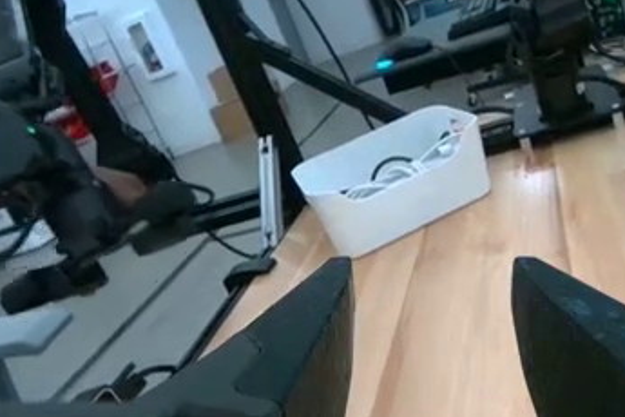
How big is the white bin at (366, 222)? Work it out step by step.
Real span ≈ 18.0 cm
Edge pixels: (320, 215), (480, 138)
Span in pixels = √((480 − 320)² + (215 − 138)²) = 178 px
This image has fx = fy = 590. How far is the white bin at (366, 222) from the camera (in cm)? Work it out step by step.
Distance from the camera = focal length × real span / span in pixels = 590 × 18.0 / 178 = 59.7 cm
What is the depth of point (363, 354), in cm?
44.7
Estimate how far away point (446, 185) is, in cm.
59.8
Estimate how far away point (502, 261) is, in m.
0.494
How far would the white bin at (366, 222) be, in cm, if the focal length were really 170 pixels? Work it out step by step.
Distance from the camera = focal length × real span / span in pixels = 170 × 18.0 / 178 = 17.2 cm
